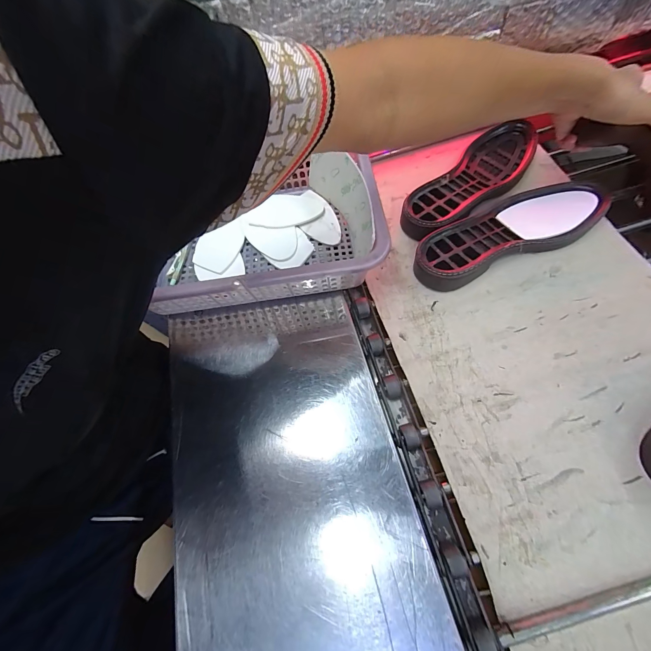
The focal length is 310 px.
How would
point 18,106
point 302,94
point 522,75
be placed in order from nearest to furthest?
1. point 18,106
2. point 302,94
3. point 522,75

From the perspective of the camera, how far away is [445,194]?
446mm

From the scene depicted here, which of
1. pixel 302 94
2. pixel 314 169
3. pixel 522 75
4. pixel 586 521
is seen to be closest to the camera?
pixel 302 94

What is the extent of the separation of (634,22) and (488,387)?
1.678ft

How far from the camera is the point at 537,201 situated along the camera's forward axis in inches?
17.06

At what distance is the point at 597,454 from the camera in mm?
306

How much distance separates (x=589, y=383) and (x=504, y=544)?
0.624 feet

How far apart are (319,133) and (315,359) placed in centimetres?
23.1

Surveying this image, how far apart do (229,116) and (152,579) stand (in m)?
0.81

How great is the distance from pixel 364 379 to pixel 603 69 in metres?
0.36

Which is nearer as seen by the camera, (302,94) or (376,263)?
(302,94)

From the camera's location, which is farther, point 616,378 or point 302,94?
point 616,378

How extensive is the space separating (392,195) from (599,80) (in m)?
0.25

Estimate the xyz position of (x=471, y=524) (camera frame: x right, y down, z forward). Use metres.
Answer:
(0.140, 0.191, 0.294)

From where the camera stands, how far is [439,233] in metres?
0.41

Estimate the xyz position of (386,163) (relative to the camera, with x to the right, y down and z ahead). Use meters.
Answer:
(0.106, -0.281, 0.534)

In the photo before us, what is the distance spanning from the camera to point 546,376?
13.46 inches

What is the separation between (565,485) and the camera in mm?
298

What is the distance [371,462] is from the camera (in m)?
0.31

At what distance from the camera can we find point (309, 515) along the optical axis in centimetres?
29.3

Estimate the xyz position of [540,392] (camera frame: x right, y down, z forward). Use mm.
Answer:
(234, 74, 335)

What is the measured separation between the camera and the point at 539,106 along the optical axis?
11.54 inches

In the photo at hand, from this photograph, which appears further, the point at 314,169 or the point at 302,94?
the point at 314,169
